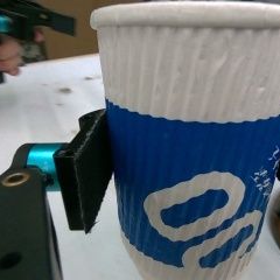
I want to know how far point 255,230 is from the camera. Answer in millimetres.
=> 86 millimetres
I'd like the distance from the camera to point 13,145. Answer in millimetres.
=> 336 millimetres
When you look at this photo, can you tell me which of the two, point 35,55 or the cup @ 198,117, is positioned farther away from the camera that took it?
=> point 35,55
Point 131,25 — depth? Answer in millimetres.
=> 62 millimetres
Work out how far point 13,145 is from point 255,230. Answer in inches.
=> 12.6 inches
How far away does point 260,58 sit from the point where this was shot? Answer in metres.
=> 0.057 metres
